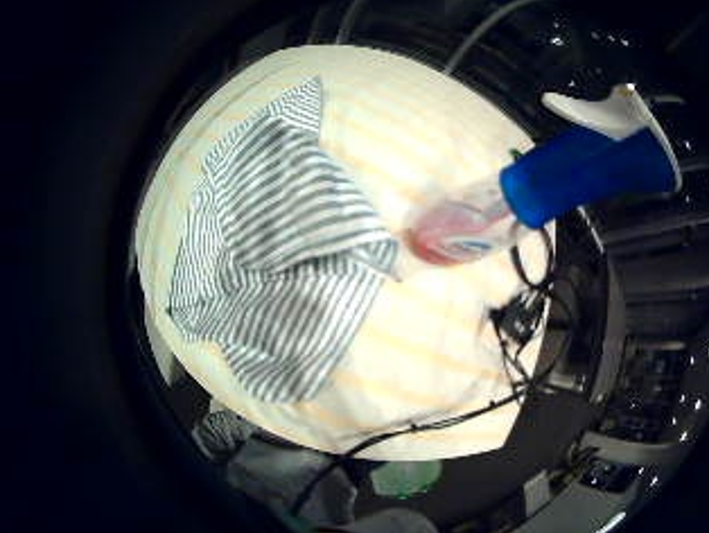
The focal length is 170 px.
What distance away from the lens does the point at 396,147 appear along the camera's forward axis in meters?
0.242

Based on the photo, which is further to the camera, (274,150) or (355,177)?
(355,177)

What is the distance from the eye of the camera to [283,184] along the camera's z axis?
151mm

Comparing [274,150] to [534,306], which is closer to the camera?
[274,150]

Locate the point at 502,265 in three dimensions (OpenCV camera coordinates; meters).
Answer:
(0.246, -0.003, 0.218)

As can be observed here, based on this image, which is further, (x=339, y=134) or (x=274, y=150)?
(x=339, y=134)

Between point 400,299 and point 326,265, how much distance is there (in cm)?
10.1

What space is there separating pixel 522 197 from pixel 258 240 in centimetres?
22.4

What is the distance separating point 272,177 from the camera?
15.1cm

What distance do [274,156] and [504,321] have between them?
36.2 cm

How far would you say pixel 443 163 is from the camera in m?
0.242

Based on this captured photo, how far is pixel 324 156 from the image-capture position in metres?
0.133

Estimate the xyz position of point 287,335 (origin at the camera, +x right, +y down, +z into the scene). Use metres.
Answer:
(-0.078, 0.076, 0.184)

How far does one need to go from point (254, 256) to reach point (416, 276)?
0.194 m

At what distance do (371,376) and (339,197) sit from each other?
206 mm

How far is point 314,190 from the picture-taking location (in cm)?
13.1

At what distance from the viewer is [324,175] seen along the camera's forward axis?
0.128m

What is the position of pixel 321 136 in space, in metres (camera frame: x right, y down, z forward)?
(-0.066, -0.213, 0.243)

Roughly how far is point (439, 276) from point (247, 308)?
24.5 centimetres

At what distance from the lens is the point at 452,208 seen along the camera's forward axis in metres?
0.126

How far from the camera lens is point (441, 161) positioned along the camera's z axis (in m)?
0.243
